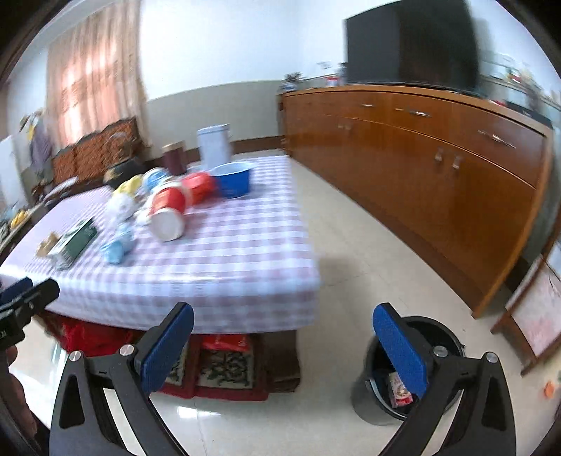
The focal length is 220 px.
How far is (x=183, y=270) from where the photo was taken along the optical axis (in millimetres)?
232

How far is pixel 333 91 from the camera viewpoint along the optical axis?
3.784ft

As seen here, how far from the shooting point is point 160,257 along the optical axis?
256mm

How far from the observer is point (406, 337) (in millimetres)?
71

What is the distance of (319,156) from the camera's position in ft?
5.380

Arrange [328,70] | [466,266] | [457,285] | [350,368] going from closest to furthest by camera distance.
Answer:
[350,368]
[466,266]
[457,285]
[328,70]

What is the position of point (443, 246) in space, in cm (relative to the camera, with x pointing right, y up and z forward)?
(68.1, -1.4, 73.1)

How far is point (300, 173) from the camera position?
182.9cm

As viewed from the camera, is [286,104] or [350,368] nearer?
[350,368]

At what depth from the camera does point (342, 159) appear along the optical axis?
134.2 cm

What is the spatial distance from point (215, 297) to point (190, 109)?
271.7 centimetres

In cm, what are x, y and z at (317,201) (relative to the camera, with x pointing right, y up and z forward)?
(22.6, 26.6, 137.5)

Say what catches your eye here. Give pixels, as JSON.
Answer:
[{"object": "bin", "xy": [370, 403]}]

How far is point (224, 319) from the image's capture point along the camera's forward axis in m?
0.239

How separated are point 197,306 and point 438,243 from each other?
94.0 cm

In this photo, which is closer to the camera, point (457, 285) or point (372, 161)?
point (457, 285)

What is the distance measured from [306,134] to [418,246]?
4.502 feet

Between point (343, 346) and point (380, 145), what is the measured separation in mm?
949
